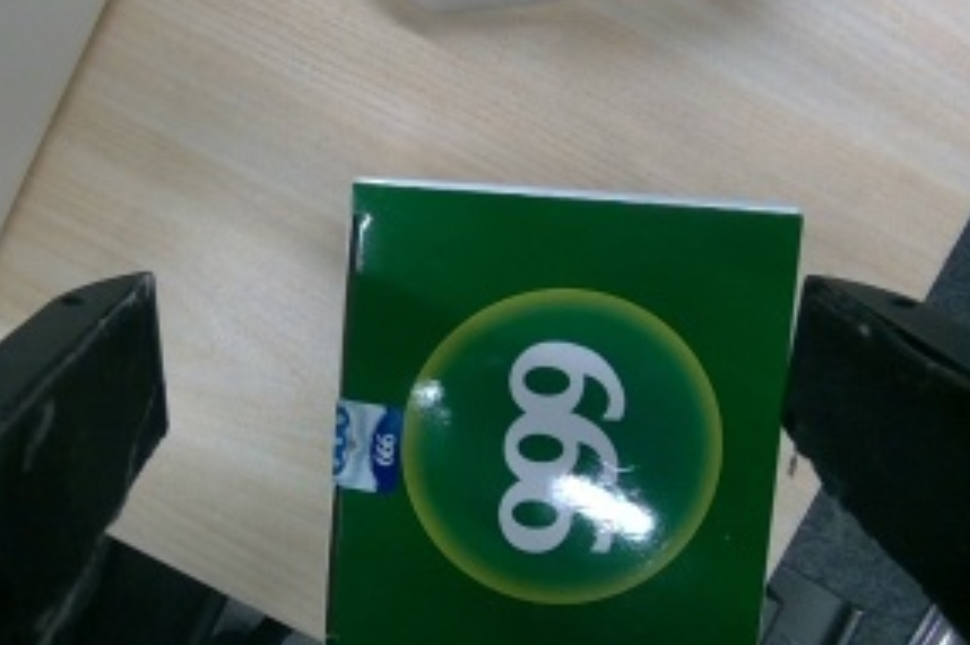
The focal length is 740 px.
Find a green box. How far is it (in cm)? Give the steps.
Pixel: (568, 317)
Edge pixels: (336, 421), (773, 448)
Size in pixels = √((773 − 336)² + (448 − 421)²) = 438 px
Real size ≈ 7.4 cm
Depth = focal length × real size / size in pixels = 740 × 7.4 / 438 = 12.5 cm
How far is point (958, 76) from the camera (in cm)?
19.4
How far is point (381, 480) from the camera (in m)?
0.126
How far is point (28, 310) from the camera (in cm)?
20.6
